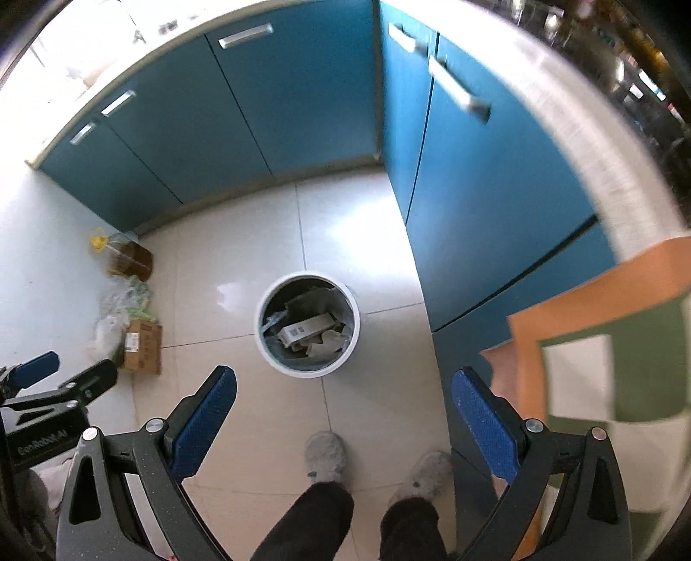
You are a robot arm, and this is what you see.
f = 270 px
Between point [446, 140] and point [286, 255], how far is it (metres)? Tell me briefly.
Approximately 0.700 m.
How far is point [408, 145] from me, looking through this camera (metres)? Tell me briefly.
0.547 m from the camera.
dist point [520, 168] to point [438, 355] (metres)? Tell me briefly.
About 0.571 m apart.
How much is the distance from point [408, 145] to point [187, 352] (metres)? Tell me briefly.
My estimate is 1.001 m.
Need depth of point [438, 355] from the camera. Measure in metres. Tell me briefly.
0.680 m from the camera.
